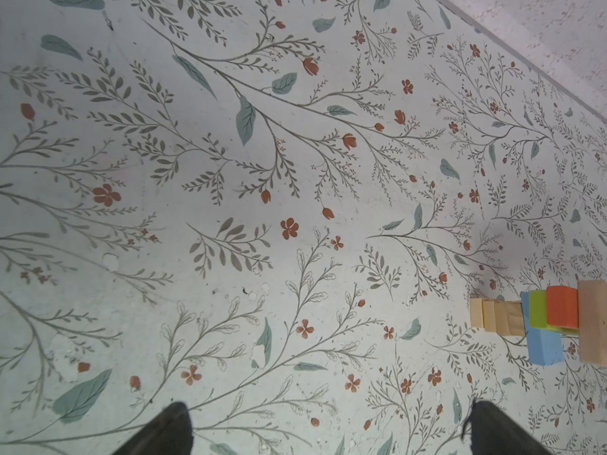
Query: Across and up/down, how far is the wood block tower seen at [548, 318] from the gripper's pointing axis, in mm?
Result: Right 176 mm, down 67 mm
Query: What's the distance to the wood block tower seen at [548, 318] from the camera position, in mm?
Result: Roughly 241 mm
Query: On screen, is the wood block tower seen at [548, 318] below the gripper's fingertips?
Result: No
